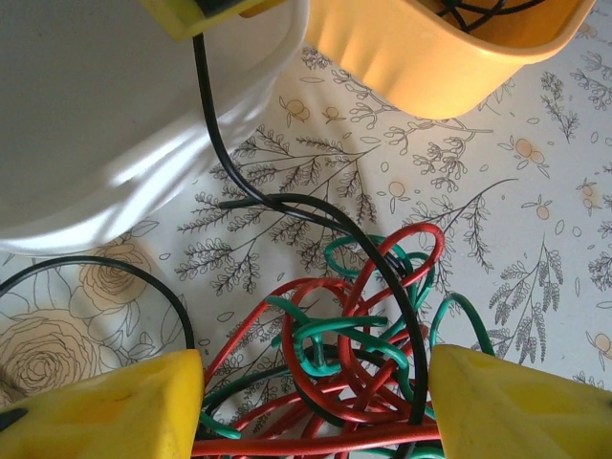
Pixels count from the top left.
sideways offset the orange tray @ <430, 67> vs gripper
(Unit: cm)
right 5.1
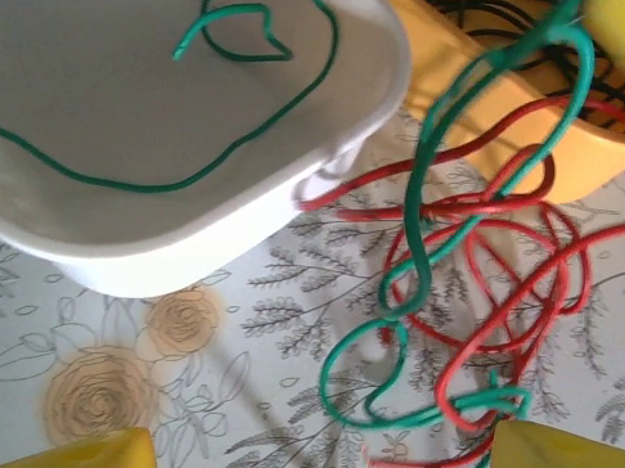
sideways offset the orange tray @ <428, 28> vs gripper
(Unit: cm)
right 4.3
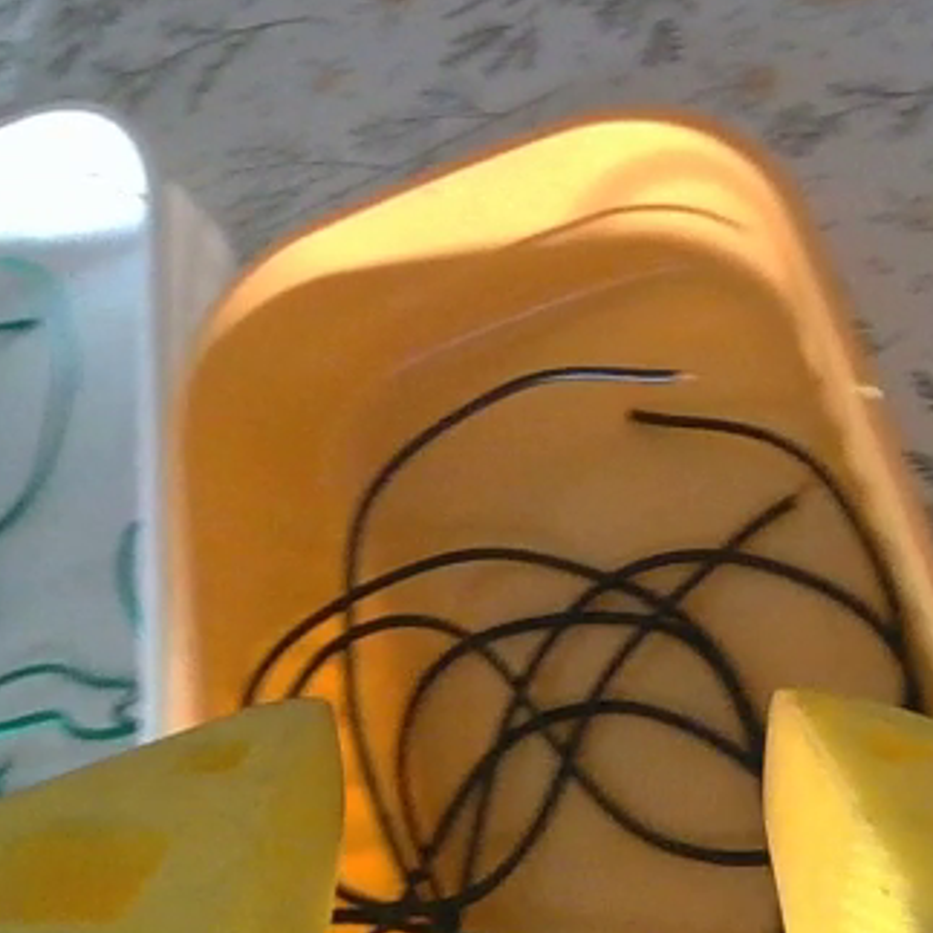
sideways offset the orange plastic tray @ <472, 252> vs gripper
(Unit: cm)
left 1.8
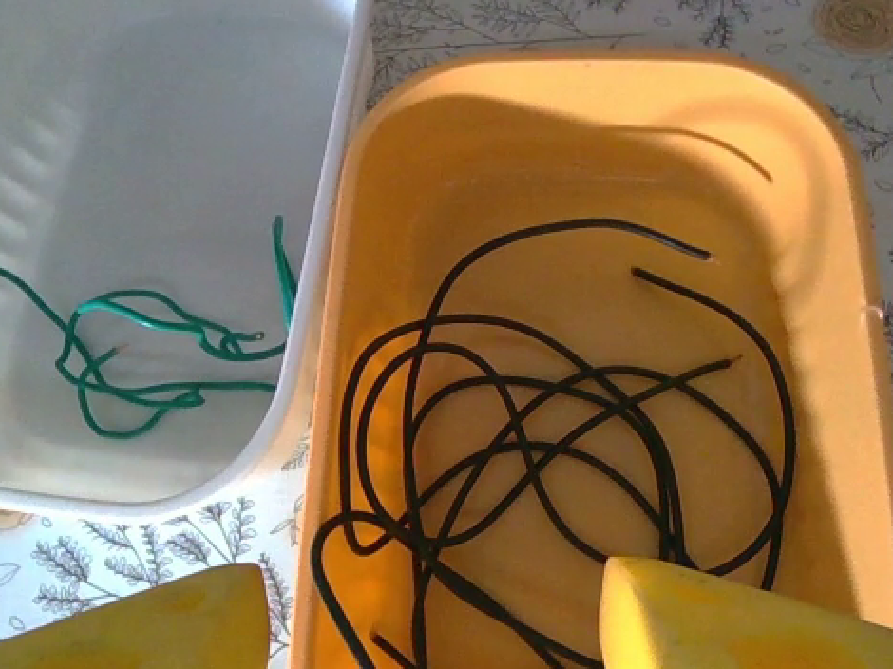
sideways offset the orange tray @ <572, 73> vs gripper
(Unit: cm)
right 5.1
